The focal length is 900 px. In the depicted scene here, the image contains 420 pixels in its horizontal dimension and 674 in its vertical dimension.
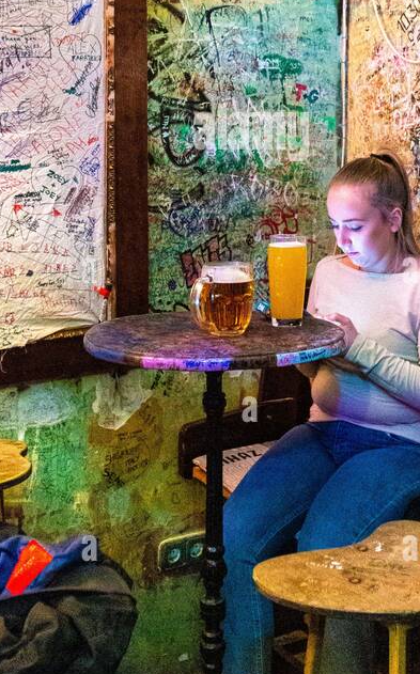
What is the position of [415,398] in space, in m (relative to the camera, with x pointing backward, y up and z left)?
(-2.23, -0.15, -0.50)

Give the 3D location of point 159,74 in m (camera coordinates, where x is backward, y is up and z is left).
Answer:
(-2.63, 0.79, 0.15)

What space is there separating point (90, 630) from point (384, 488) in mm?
773

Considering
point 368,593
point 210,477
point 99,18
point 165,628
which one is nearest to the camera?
point 368,593

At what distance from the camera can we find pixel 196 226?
280 centimetres

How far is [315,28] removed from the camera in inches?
115

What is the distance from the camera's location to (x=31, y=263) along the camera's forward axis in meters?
2.51

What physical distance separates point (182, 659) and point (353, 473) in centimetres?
106

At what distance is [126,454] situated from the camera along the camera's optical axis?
2.79m

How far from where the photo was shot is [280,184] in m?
2.96

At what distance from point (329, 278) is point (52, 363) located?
32.0 inches

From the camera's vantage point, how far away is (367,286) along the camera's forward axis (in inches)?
96.9

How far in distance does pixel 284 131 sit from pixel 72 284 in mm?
899

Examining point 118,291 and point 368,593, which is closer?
point 368,593

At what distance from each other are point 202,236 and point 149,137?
1.20 ft

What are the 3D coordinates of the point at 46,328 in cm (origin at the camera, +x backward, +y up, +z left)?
(-257, 3, 45)

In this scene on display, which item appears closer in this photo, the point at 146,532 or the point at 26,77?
the point at 26,77

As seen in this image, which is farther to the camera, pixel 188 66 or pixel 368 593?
pixel 188 66

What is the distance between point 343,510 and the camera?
2150 millimetres

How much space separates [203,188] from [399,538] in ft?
4.34

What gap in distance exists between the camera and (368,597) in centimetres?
163

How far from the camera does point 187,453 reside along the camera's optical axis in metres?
2.88

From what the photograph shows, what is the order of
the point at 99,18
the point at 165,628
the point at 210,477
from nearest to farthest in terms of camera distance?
1. the point at 210,477
2. the point at 99,18
3. the point at 165,628
